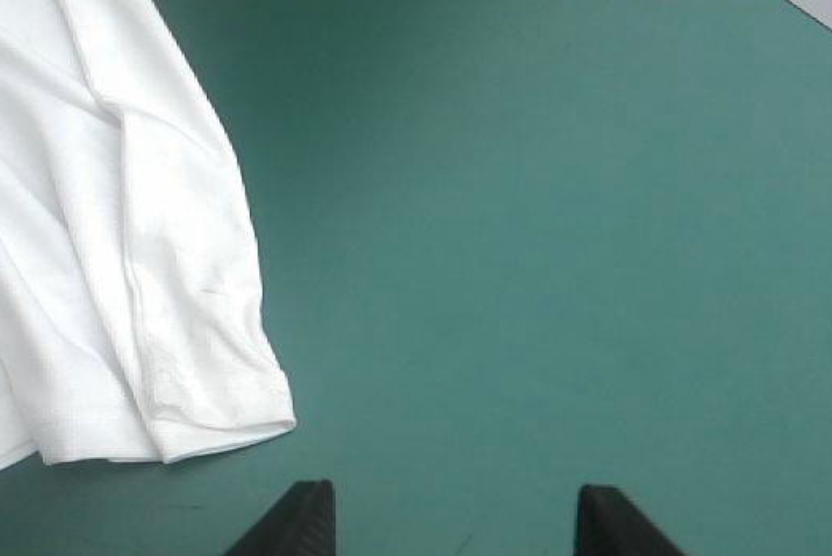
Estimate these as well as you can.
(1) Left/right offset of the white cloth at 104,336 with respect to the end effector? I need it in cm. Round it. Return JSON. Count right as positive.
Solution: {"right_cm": -14}
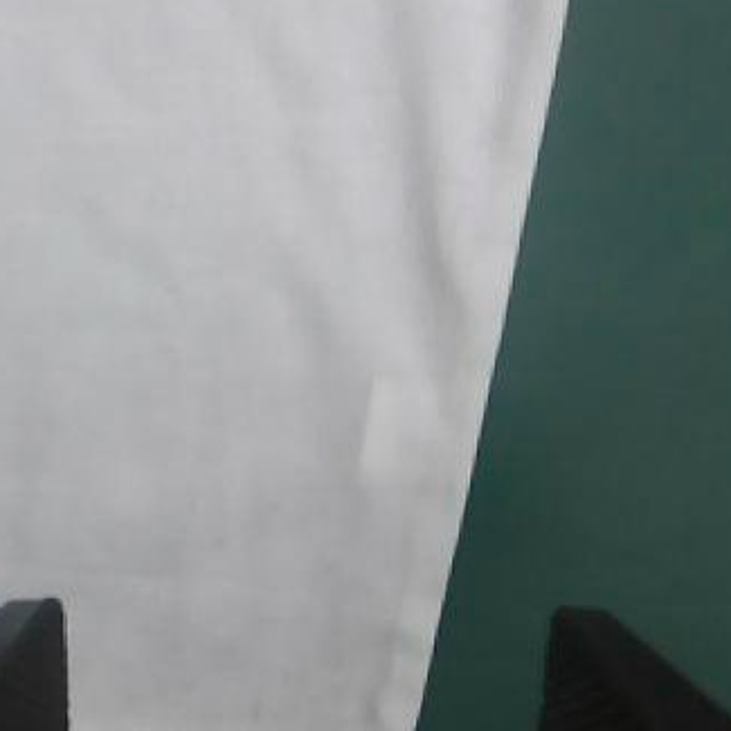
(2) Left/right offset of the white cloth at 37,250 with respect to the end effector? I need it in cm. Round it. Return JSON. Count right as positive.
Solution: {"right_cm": -6}
